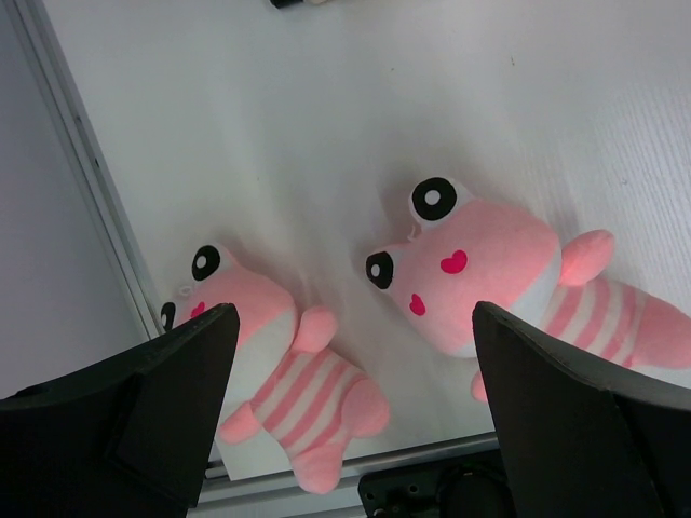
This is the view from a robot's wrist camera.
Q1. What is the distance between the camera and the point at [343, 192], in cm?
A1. Approximately 34.2 cm.

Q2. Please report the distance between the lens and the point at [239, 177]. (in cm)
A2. Looks like 35.8 cm.

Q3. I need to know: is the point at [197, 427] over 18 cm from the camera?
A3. no

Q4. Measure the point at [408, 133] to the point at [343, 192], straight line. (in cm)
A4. roughly 6.8 cm

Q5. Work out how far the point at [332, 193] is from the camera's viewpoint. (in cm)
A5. 34.4 cm or so.

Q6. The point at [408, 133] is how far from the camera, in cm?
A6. It's roughly 32.4 cm from the lens.

